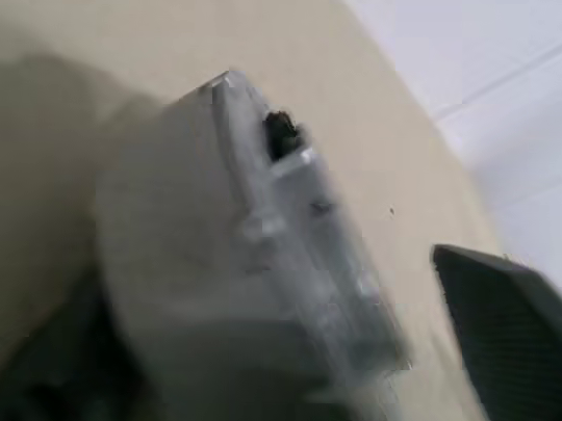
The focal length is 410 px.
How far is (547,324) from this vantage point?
65 millimetres

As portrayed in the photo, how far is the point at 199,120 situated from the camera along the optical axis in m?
0.07

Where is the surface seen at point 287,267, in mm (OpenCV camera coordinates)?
(1, 9, 61)

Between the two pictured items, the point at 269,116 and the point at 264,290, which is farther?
the point at 269,116

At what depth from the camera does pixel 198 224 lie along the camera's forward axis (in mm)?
63

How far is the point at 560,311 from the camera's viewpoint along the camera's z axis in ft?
0.23

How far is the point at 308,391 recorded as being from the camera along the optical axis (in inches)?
2.43

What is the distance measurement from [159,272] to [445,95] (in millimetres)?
673

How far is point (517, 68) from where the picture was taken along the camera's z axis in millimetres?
607

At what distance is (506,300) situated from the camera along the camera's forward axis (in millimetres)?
75

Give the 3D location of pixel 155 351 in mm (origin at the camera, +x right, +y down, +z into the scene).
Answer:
(-20, 22, 63)

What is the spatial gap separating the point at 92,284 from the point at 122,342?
0.039 ft

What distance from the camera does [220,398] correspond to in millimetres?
63

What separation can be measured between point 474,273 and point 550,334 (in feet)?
0.07

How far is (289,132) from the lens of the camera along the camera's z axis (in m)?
0.08

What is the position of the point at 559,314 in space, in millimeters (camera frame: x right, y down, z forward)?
(45, 17, 68)

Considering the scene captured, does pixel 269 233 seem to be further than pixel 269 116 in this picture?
No

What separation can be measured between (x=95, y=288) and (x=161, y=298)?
0.01m

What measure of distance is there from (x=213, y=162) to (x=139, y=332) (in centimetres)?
3.0
